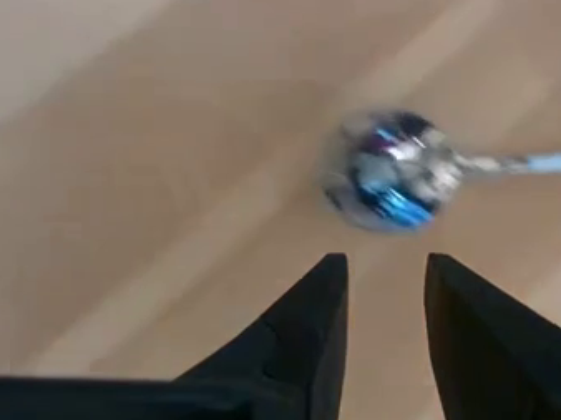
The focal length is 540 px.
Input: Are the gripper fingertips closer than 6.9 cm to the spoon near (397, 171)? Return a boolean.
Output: true
